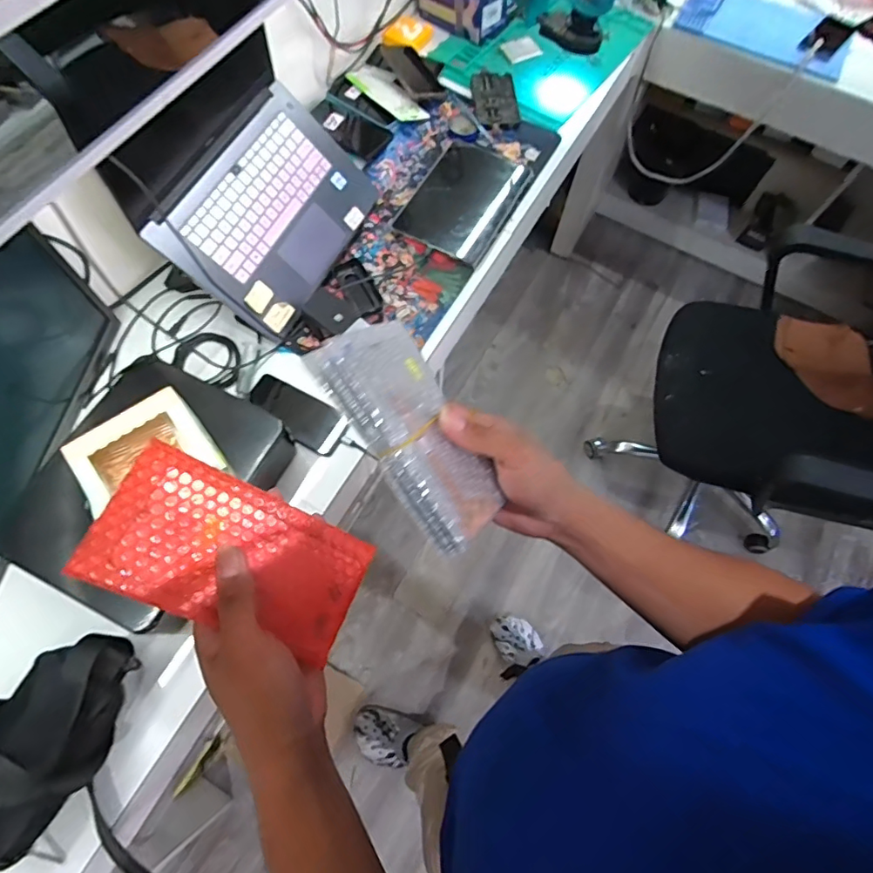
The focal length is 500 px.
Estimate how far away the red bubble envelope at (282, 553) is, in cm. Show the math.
Edges: (106, 506), (347, 613)
Real size ~ 17.6 cm
Size in pixels = sqrt((347 - 106)**2 + (613 - 506)**2) = 264 px
Distance from the camera = focal length * real size / size in pixels = 500 * 17.6 / 264 = 33.3 cm
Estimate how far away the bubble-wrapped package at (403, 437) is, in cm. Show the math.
Edges: (345, 331), (481, 529)
Real size ~ 17.4 cm
Size in pixels = sqrt((481 - 345)**2 + (529 - 331)**2) = 240 px
Distance from the camera = focal length * real size / size in pixels = 500 * 17.4 / 240 = 36.2 cm
